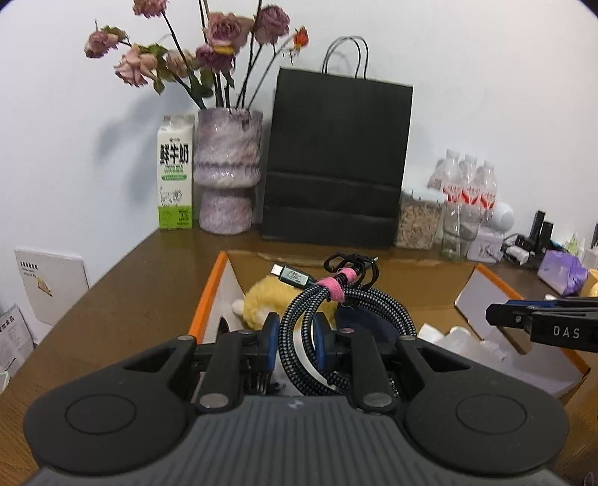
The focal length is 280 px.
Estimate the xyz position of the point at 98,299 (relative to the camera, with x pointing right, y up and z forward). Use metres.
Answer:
(-0.259, -0.064, 0.292)

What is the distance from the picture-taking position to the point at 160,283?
1.153 feet

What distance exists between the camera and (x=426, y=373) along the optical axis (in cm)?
6.7

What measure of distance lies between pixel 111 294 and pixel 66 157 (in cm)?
58.0

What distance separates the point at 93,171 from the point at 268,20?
0.58 metres

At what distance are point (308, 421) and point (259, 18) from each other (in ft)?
1.59

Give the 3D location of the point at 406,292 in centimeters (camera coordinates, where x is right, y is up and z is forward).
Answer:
(13.7, -5.3, 33.1)

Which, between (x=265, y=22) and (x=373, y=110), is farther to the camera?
(x=373, y=110)

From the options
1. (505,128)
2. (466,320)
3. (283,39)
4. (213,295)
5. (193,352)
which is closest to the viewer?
(193,352)

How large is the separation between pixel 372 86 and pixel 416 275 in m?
0.35

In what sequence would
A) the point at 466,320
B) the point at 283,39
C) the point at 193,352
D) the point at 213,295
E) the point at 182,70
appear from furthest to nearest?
the point at 283,39, the point at 182,70, the point at 466,320, the point at 213,295, the point at 193,352

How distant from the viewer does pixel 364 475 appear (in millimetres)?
36

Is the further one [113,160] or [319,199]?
[113,160]

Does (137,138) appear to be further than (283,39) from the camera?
Yes

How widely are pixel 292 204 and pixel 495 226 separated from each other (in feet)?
1.75

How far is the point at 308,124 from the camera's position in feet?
1.52

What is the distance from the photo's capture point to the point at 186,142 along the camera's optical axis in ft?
1.59

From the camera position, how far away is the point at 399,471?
36 mm

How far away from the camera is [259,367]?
0.303 ft

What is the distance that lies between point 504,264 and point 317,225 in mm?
462

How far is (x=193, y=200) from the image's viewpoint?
555mm

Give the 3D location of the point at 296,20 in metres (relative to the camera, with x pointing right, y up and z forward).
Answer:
(-0.002, 0.504, 0.459)

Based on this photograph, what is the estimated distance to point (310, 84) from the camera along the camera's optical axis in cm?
44.0
